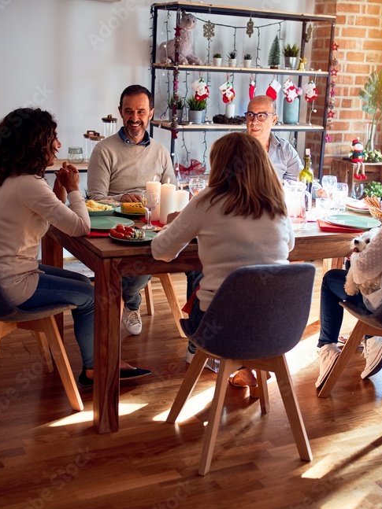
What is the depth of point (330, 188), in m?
3.328
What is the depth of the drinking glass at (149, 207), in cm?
293.4
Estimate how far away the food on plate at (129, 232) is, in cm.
273.4
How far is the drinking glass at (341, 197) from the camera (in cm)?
335.4
